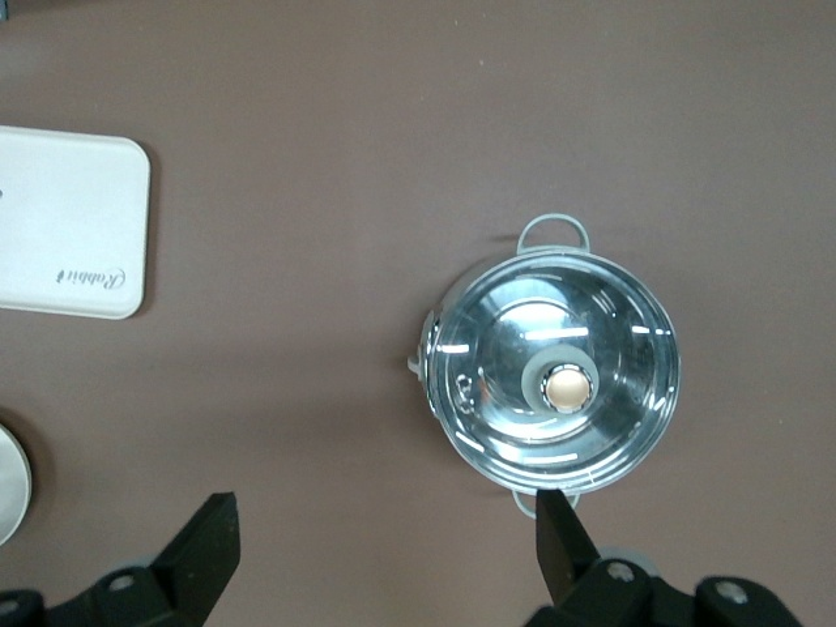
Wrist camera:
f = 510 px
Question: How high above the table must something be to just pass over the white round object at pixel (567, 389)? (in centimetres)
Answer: 17.6

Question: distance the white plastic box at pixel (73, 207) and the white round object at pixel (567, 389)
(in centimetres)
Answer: 61.4

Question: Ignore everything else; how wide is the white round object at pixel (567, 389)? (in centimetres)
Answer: 3.9

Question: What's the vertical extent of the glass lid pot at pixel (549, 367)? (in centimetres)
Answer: 17.4

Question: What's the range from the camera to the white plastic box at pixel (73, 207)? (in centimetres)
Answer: 61.4

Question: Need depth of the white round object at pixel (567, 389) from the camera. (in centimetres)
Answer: 44.7

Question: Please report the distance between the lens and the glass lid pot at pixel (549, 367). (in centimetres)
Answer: 45.5

